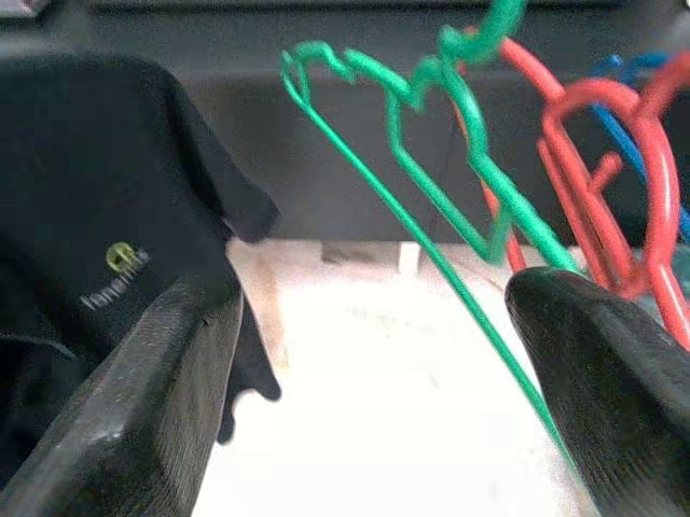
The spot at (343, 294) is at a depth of 0.93 meters.
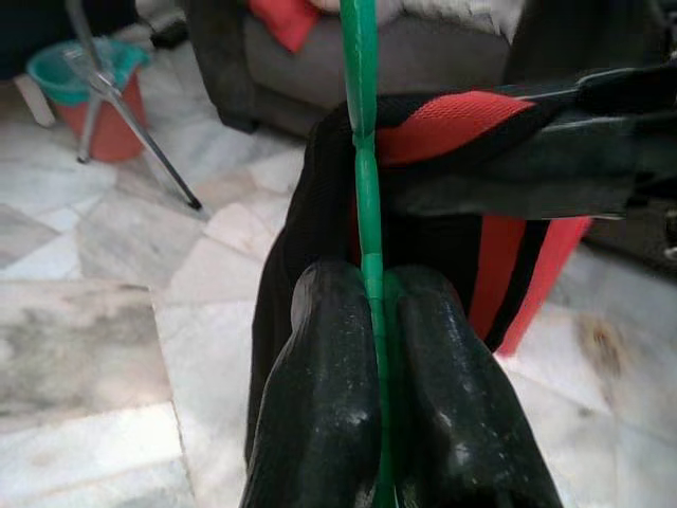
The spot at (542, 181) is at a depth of 0.11 meters.
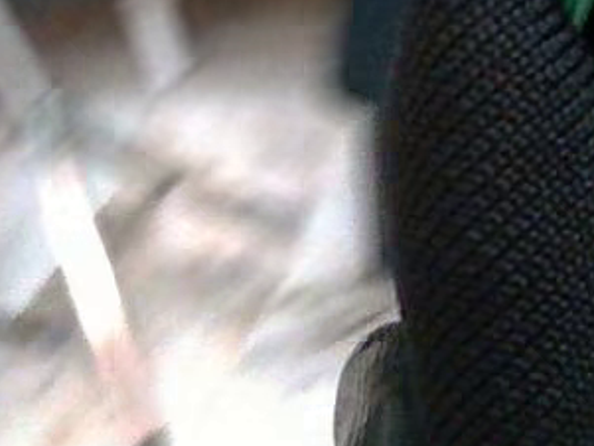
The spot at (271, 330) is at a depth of 0.93 meters.
